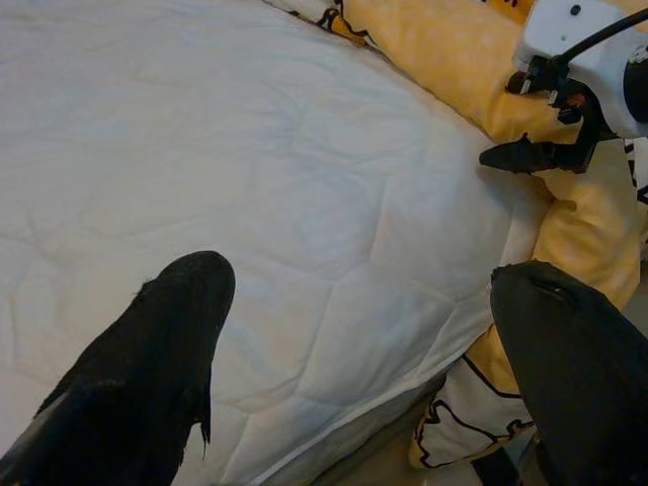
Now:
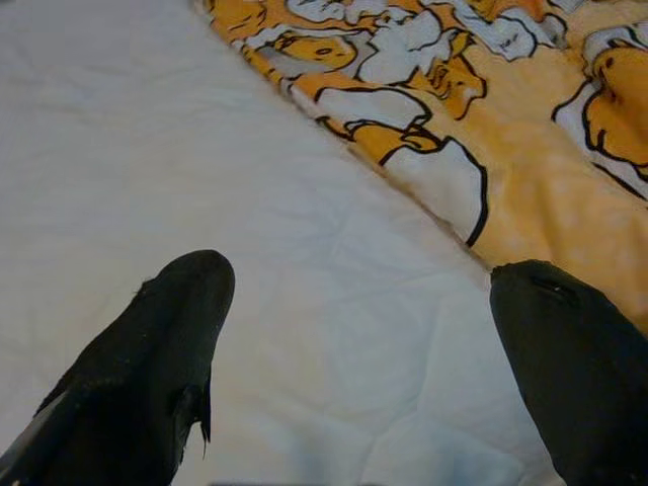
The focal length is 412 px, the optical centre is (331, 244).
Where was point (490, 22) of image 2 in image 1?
out of view
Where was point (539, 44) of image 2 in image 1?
out of view
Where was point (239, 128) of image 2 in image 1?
[198, 31]
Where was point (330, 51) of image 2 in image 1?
out of view
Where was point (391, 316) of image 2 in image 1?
[346, 190]
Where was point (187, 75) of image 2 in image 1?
out of view
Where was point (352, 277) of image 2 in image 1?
[313, 162]
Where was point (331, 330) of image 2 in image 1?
[297, 203]
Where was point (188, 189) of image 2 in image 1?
[156, 91]
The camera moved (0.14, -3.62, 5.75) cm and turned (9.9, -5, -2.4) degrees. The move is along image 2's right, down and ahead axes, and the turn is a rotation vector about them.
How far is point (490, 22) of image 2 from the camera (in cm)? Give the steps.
In image 1: out of view, so can't triangulate
Estimated depth ≈ 61.1 cm
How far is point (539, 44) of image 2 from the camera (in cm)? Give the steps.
In image 1: out of view, so can't triangulate
Estimated depth ≈ 54.0 cm
